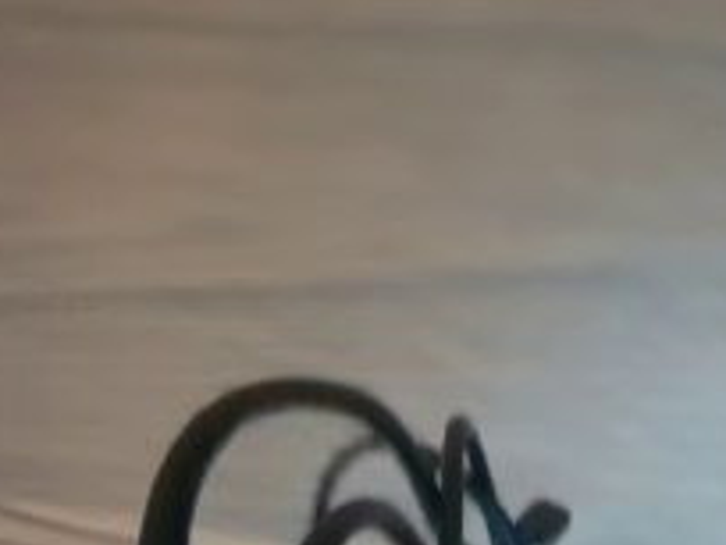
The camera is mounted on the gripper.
Q: depth from camera for the point at <272, 229>
Measure in centimeters.
A: 48.1 centimeters
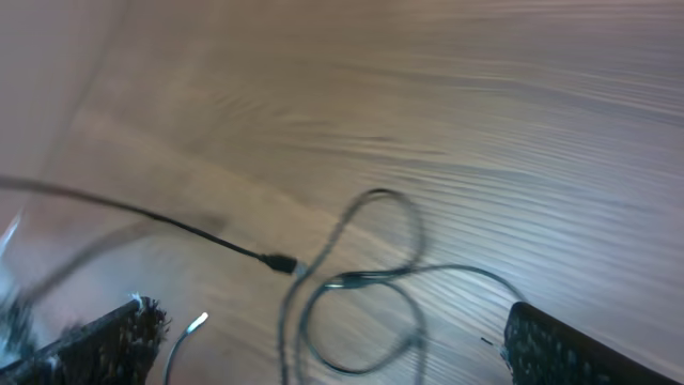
Q: depth from camera for the point at <43, 43>
Measure in centimeters.
A: 78.5 centimeters
